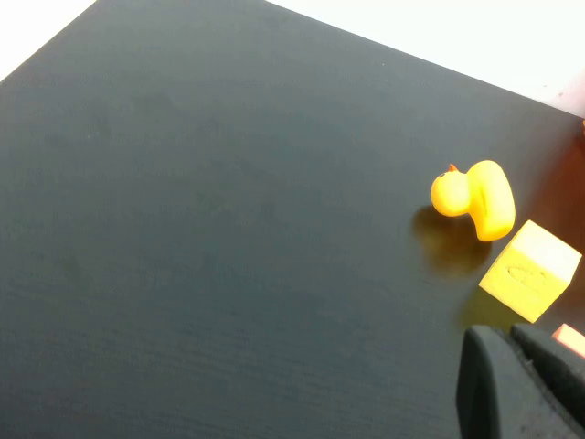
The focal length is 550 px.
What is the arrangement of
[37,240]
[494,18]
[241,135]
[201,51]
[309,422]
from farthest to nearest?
[494,18]
[201,51]
[241,135]
[37,240]
[309,422]

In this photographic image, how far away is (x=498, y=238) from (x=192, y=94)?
227mm

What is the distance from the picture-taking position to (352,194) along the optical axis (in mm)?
360

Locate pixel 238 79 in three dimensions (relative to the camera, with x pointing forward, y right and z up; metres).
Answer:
(0.423, -0.039, 0.113)

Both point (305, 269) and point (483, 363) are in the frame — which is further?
point (305, 269)

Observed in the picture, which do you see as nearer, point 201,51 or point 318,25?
point 201,51

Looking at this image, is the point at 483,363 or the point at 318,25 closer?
the point at 483,363

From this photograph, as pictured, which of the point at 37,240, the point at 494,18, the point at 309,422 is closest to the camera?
the point at 309,422

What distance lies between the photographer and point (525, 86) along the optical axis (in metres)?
0.58

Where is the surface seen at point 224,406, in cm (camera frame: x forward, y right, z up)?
(22.6, -2.6, -7.3)

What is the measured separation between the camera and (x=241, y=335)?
25.4cm

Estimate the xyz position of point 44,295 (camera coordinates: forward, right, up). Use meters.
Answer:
(0.239, -0.105, -0.029)

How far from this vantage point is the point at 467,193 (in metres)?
0.35

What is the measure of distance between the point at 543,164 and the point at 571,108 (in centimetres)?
15.3

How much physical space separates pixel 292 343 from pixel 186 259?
0.07m

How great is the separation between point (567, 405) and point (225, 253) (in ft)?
0.71

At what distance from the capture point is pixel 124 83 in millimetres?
372

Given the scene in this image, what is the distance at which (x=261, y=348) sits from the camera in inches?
9.92

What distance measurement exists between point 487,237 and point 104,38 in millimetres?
302

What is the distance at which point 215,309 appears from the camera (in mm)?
260

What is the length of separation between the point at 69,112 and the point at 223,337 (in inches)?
6.97

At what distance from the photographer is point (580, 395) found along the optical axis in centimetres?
8.5

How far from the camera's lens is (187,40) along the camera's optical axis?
44.2cm
